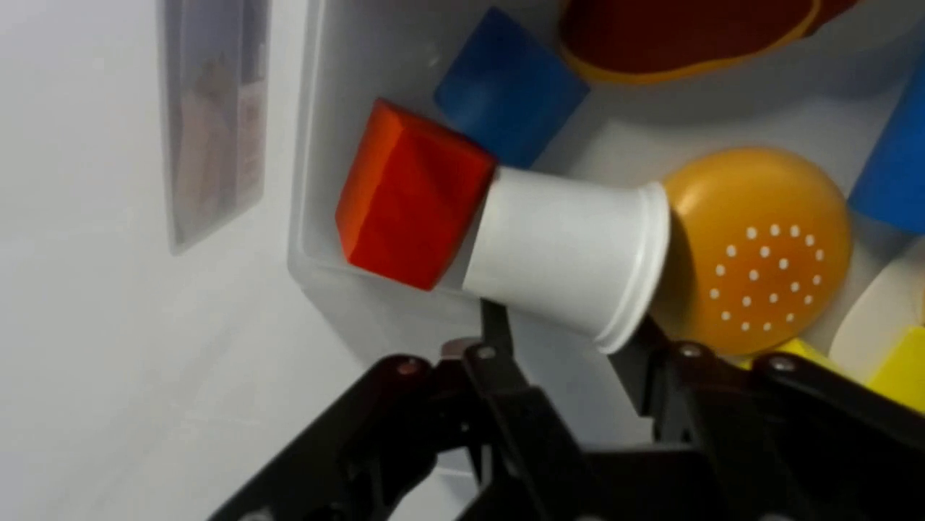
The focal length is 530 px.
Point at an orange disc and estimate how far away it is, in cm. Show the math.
Location: (759, 250)
Opposite edges: (744, 353), (764, 148)
Apparent size = sqrt((764 - 744)**2 + (353 - 148)**2) = 206 px
Actual size ~ 6.4 cm
Depth = focal length * actual size / apparent size = 530 * 6.4 / 206 = 16.5 cm
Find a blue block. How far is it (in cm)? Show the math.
Location: (509, 95)
Opposite edges: (458, 55), (557, 130)
Apparent size = sqrt((557 - 458)**2 + (130 - 55)**2) = 124 px
Actual size ~ 3.4 cm
Depth = focal length * actual size / apparent size = 530 * 3.4 / 124 = 14.5 cm
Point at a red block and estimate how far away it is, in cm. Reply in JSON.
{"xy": [419, 179], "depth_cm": 12.9}
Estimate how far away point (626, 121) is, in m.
0.158
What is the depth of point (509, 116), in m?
0.140
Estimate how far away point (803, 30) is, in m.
0.128
